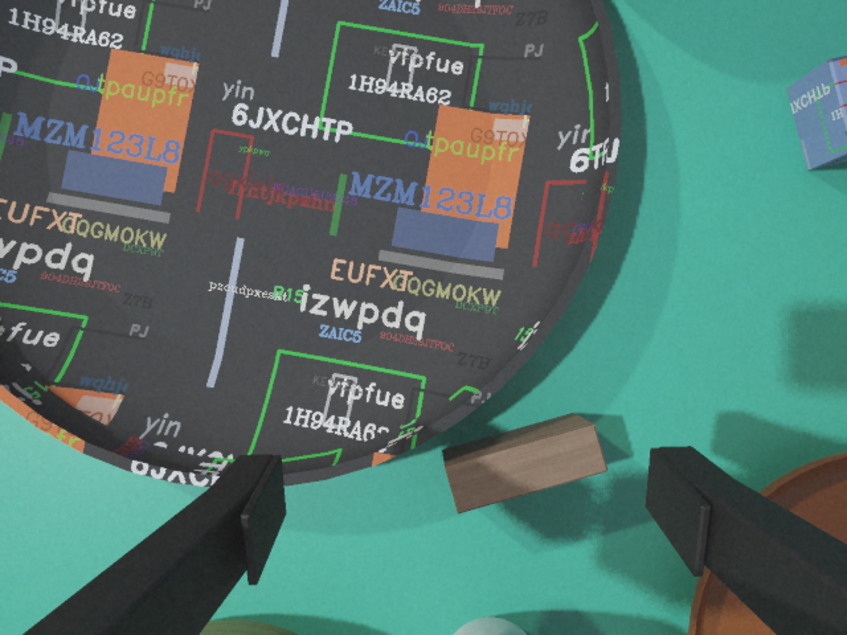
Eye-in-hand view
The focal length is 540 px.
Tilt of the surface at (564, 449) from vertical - 90°
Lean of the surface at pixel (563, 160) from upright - 59°
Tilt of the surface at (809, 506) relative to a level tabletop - 0°
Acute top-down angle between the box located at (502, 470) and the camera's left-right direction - 16°
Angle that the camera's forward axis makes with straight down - 2°
